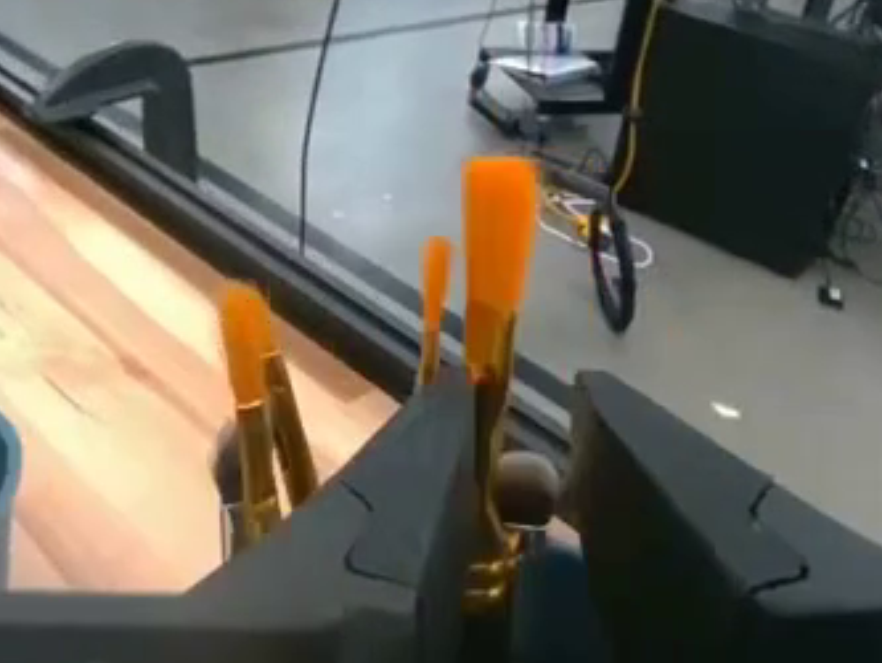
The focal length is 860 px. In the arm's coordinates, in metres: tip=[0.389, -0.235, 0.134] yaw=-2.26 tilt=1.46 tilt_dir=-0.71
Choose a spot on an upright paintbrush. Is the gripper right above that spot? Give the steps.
Upright paintbrush: pixel (496, 232)
Spot straight below the gripper: (536, 464)
Gap right in the image ≈ -0.009 m
Gap up in the image ≈ 0.008 m
Image right, in the arm's axes = (cos(yaw), sin(yaw)) = (cos(-2.26), sin(-2.26)) = (-0.636, -0.772)
Image up, in the arm's axes = (-sin(yaw), cos(yaw)) = (0.772, -0.636)
Move = gap right * image right + gap up * image up = -0.009 * (-0.636, -0.772) + 0.008 * (0.772, -0.636) = (0.012, 0.002) m
New position = tip + move = (0.389, -0.235) + (0.012, 0.002) = (0.401, -0.233) m
Distance to move = sqrt(0.012^2 + 0.002^2) = 0.012 m
Lined up (within 0.02 m)? 0.012 < 0.02, so yes
